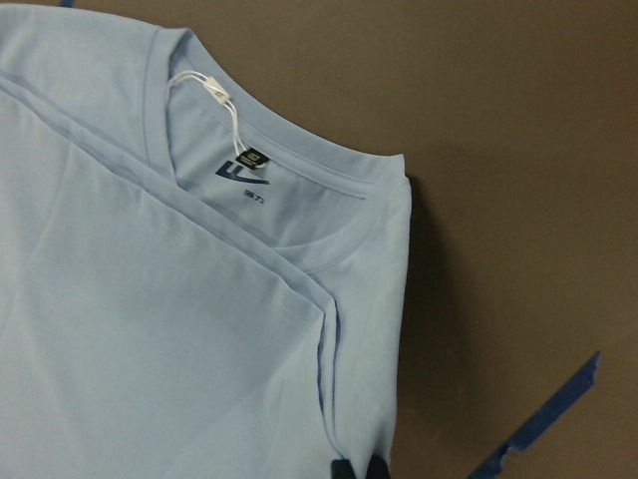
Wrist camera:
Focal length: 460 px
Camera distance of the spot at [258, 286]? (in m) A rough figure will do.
around 0.29 m
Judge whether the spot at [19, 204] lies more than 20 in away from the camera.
no
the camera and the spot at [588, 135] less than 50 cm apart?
yes
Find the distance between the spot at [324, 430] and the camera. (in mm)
around 233 mm
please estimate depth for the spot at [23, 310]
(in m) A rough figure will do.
around 0.35 m
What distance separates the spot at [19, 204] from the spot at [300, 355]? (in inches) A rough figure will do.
around 9 in
